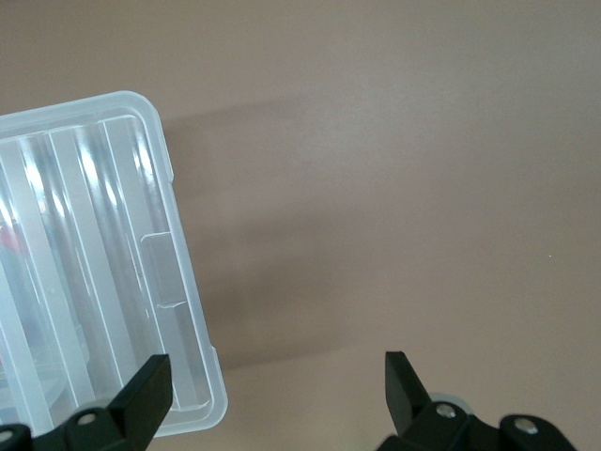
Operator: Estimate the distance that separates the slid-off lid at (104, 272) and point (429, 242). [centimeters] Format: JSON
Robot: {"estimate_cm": 46.5}
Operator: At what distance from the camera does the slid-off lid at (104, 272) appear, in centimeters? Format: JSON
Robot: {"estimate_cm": 40.8}
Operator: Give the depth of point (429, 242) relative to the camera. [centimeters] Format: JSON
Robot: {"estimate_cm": 58.6}
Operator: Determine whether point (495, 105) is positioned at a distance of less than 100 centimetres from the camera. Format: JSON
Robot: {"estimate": true}
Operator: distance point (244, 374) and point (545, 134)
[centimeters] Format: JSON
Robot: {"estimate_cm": 62.3}
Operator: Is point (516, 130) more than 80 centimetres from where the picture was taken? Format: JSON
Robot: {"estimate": false}
